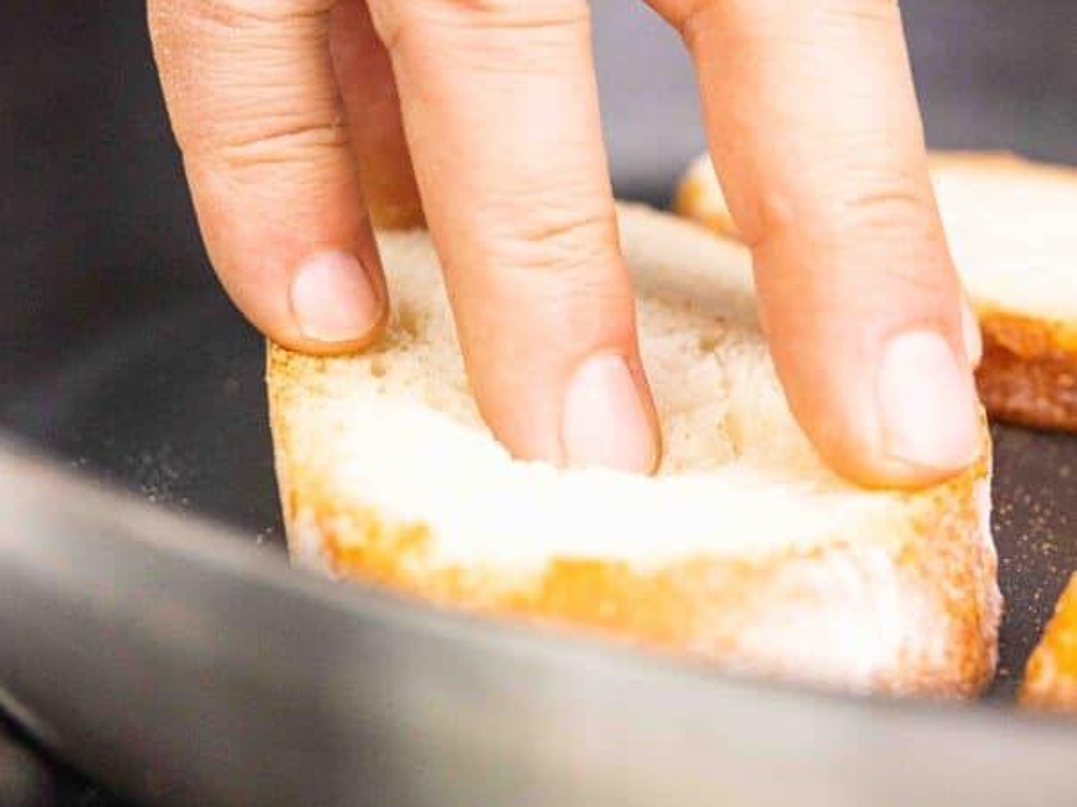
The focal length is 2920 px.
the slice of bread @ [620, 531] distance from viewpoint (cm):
28.0
